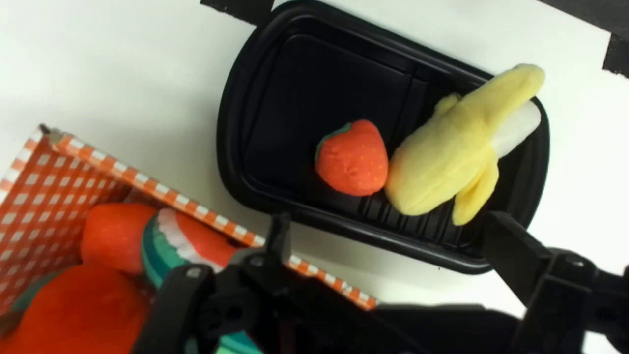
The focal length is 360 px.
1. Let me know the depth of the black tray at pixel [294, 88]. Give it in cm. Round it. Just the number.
28
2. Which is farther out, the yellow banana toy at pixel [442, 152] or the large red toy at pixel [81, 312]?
yellow banana toy
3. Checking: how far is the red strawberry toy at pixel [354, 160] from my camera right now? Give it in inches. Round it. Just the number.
9
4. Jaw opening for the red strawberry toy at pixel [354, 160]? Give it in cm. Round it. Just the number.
5
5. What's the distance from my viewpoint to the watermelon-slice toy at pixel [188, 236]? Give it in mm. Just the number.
188
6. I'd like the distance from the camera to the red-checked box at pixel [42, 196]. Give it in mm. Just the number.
182
